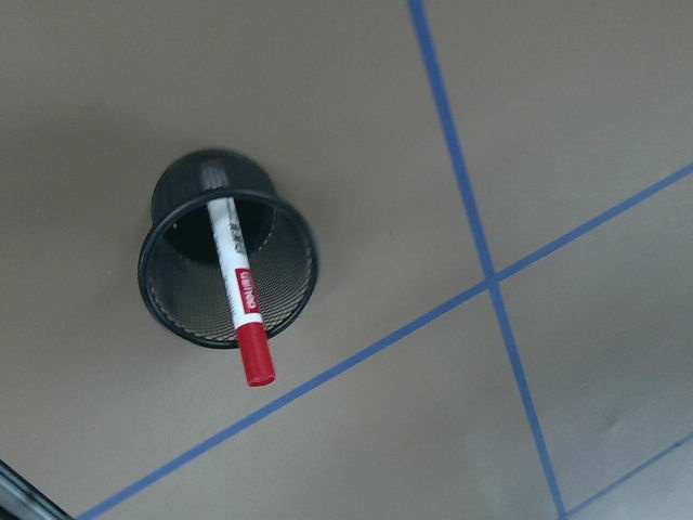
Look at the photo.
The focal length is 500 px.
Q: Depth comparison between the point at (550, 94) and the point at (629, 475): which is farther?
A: The point at (629, 475)
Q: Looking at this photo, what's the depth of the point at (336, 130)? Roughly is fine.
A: Roughly 16 inches
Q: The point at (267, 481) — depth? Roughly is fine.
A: Roughly 19 inches
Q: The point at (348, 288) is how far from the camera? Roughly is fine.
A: Roughly 17 inches
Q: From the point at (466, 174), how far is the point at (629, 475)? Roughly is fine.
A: Roughly 18 inches
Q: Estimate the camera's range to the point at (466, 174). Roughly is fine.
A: Roughly 17 inches
